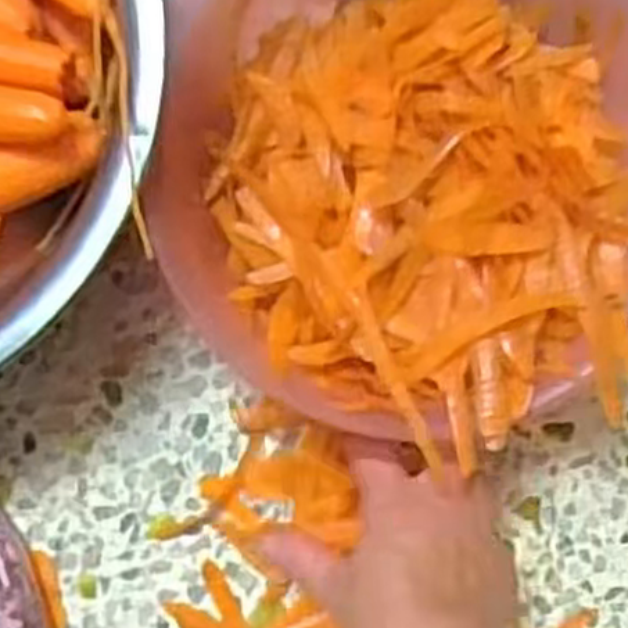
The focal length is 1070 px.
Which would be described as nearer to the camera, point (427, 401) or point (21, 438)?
point (427, 401)

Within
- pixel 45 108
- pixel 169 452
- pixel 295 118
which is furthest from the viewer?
pixel 169 452

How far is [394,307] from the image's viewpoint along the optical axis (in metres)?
0.500

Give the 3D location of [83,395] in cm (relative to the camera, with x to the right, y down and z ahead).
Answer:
(-11.9, 4.3, 56.7)

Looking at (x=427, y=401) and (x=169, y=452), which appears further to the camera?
(x=169, y=452)

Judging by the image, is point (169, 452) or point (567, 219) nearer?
point (567, 219)

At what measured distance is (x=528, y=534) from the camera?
1.901 ft

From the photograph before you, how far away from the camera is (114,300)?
56.9cm

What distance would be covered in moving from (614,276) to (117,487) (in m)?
0.278

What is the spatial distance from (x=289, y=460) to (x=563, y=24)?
263 mm

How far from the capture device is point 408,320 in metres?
0.498

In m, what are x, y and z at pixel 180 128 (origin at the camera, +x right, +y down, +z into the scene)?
(-0.060, -0.084, 0.497)

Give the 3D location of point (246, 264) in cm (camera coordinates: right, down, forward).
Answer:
(-3.3, -2.4, 52.8)

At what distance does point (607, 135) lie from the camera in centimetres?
52.5

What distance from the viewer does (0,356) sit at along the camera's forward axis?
0.463m

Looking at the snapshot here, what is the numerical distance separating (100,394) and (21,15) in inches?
7.45

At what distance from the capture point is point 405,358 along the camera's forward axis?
49.3cm

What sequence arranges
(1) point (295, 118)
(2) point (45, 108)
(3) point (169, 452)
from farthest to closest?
(3) point (169, 452)
(1) point (295, 118)
(2) point (45, 108)

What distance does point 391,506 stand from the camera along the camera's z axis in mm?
499

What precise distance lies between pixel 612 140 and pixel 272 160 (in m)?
0.168

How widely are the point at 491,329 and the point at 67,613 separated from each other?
27.3cm

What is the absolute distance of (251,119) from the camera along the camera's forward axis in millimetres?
530

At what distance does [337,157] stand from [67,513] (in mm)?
235
